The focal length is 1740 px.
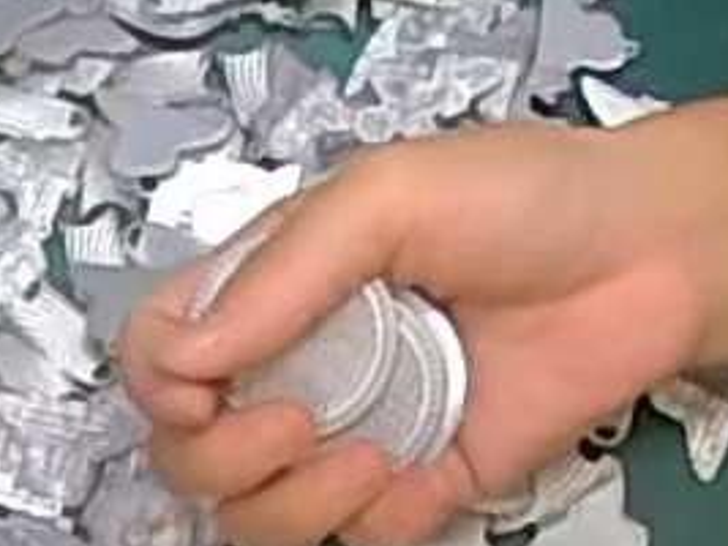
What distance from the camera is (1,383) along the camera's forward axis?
40.5 cm

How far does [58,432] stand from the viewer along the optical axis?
39.8cm

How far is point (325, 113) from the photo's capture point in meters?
0.431

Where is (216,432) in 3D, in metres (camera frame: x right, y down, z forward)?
(-0.028, 0.030, 0.327)

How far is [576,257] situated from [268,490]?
0.245ft

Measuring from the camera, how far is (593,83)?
44.4 centimetres

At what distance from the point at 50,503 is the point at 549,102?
0.158 metres

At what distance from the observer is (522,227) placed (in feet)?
1.094

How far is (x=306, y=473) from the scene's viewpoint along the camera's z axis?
33.0 centimetres

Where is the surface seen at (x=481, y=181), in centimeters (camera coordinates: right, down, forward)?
(2.2, -1.7, 33.2)

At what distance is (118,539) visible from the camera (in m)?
0.392

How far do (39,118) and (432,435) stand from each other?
0.152 metres

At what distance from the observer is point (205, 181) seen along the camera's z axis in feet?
1.414

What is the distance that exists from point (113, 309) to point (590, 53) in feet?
0.456

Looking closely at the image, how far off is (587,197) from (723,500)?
10.4 centimetres

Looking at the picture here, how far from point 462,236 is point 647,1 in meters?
0.154

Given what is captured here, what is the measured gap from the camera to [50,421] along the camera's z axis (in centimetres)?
39.9

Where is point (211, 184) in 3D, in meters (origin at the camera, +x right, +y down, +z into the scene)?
(-0.038, -0.022, 0.431)
